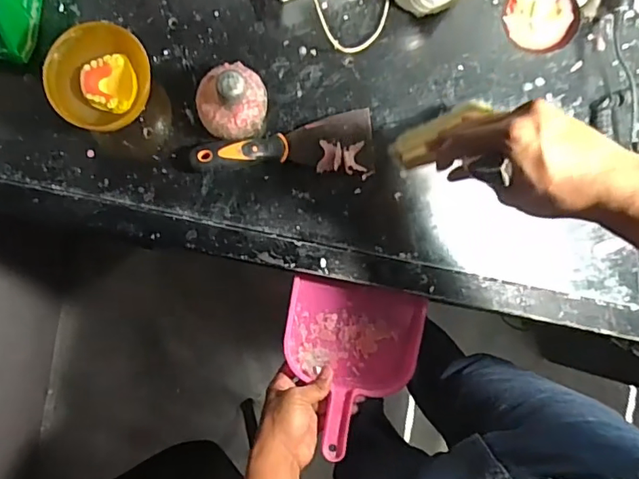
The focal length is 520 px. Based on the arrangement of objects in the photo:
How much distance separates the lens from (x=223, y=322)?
131.8 centimetres

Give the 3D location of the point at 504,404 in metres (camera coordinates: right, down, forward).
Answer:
(0.220, 0.205, 0.666)

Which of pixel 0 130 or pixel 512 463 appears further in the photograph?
pixel 0 130

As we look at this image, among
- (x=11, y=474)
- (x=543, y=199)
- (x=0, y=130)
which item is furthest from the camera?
(x=11, y=474)

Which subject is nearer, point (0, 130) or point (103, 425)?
point (0, 130)

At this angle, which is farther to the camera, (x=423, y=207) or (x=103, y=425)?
(x=103, y=425)

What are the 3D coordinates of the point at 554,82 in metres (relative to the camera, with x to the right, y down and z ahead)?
(0.257, -0.173, 0.642)

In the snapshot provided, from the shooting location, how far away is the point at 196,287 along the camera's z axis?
127.2 cm

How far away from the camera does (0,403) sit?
991mm

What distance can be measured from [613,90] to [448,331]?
0.680 meters

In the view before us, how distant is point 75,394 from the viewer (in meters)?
1.222

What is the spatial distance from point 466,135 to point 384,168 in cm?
17.2

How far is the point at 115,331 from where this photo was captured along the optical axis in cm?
125.0

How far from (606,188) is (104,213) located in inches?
18.67

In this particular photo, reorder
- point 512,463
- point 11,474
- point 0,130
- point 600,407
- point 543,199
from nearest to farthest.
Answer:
point 543,199 < point 512,463 < point 0,130 < point 600,407 < point 11,474

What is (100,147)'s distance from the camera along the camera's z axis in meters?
0.578

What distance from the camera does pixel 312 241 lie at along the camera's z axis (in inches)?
23.71

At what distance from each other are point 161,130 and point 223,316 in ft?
2.486

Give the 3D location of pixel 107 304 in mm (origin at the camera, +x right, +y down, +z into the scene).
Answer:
(-533, 163, 1235)

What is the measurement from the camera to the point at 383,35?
0.622 metres

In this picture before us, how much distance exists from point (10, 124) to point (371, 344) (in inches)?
19.56

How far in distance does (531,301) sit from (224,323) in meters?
0.859

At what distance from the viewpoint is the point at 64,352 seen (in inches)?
47.54
